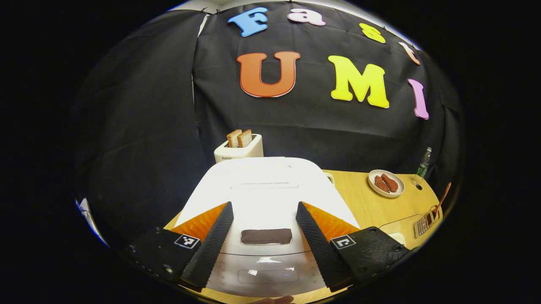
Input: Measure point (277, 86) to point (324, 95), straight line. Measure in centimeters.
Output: ~23.8 cm
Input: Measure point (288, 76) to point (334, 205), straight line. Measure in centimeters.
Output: ~66.1 cm
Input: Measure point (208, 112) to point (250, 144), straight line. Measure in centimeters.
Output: ~42.4 cm
